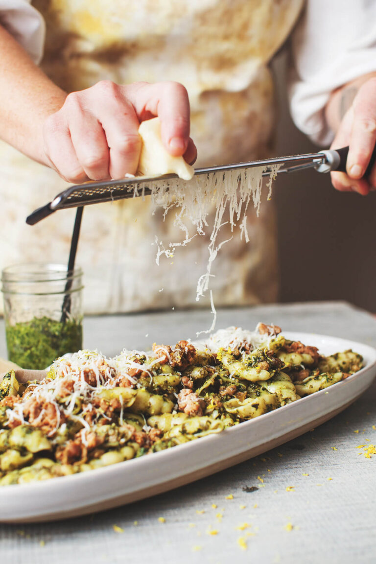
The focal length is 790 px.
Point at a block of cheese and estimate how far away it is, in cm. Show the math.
Pixel: (159, 154)
Opposite edges: (139, 127), (183, 179)
Span in pixels = √((183 − 139)² + (179 − 127)²) = 68 px
True span ≈ 4.5 cm
Distance from the camera = focal length × true span ÷ span in pixels = 790 × 4.5 ÷ 68 = 52.3 cm
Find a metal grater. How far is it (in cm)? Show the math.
Pixel: (143, 190)
Opposite edges: (28, 217), (346, 154)
Span in pixels = √((346 − 28)² + (217 − 154)²) = 324 px
True span ≈ 22.2 cm
Distance from the camera = focal length × true span ÷ span in pixels = 790 × 22.2 ÷ 324 = 54.1 cm
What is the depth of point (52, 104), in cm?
61.2
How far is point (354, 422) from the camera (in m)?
0.587
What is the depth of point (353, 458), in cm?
53.2
